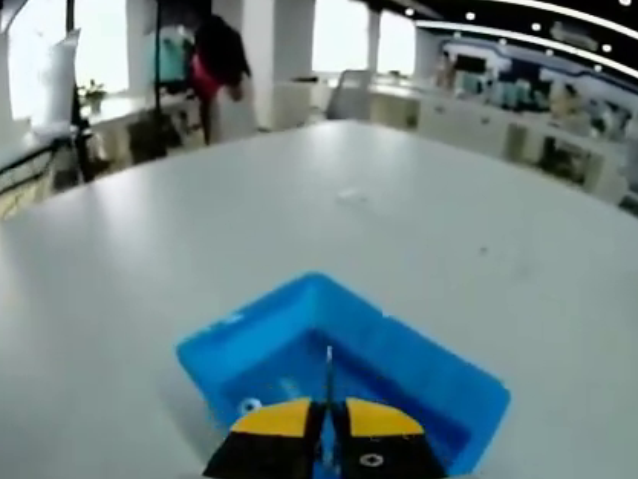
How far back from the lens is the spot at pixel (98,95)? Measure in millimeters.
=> roughly 2179 mm
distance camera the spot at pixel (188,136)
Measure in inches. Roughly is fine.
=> roughly 80 in
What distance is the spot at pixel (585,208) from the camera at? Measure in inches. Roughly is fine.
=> roughly 22 in
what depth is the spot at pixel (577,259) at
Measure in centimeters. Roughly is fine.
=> roughly 37 cm
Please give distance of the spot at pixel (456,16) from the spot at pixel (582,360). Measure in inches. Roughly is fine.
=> roughly 225 in
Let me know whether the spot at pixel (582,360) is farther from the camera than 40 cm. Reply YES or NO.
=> NO
